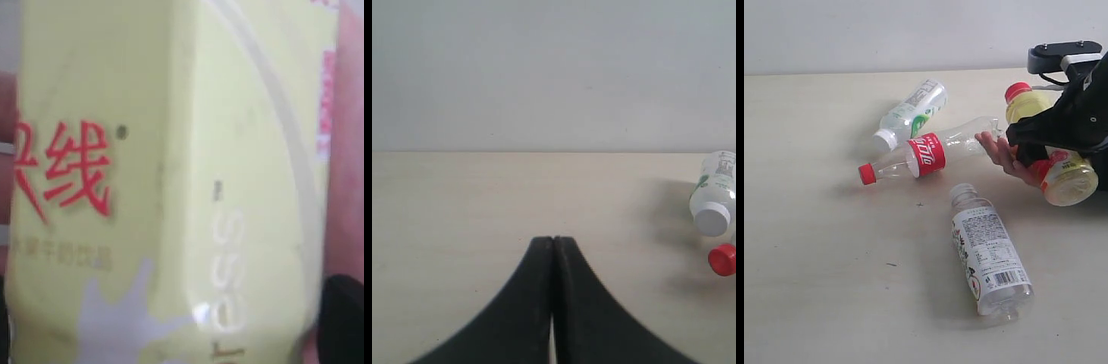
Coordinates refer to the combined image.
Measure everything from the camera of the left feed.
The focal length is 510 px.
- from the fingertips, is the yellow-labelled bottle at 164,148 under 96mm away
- Yes.
